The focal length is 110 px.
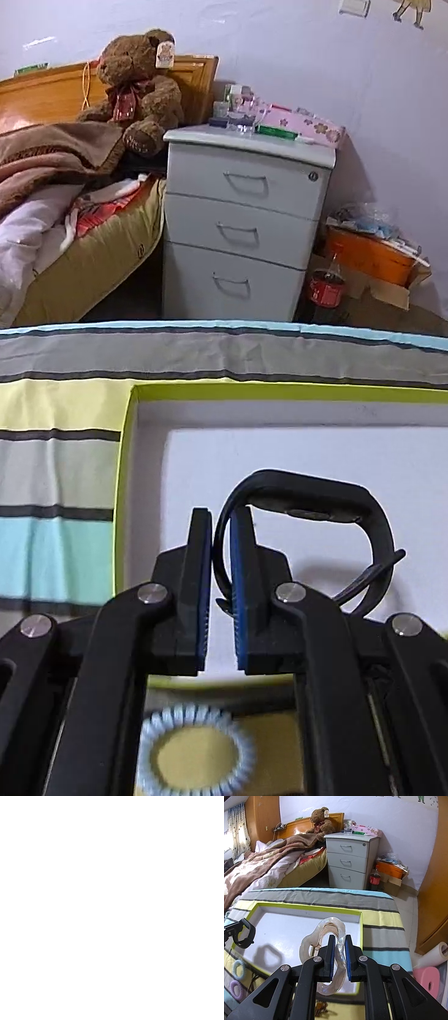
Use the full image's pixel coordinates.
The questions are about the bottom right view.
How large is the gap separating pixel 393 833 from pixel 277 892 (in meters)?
1.189

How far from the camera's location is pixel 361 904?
0.260 m

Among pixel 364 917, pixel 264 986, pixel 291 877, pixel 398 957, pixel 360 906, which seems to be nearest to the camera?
pixel 264 986

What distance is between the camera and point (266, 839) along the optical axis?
1342 mm

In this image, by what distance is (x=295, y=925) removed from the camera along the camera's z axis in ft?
0.722

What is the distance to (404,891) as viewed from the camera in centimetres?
109.9

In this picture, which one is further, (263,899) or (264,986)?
(263,899)

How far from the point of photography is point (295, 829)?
4.223ft

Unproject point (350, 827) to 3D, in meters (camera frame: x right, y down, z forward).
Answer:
(0.138, -0.816, 0.844)

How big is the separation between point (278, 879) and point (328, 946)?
2.158 feet

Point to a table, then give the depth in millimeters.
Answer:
[383,916], 230 millimeters

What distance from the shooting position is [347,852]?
0.785 metres

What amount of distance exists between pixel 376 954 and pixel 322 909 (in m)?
0.139

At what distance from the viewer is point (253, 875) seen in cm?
58.7

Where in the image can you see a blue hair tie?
(239,969)

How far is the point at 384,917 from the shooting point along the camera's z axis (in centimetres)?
22.9

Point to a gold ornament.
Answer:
(321, 1009)

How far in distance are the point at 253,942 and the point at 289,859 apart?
73.9 cm

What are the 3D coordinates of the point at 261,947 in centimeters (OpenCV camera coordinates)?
(-16.5, 8.4, 17.8)

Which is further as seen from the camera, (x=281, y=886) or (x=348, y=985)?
(x=281, y=886)
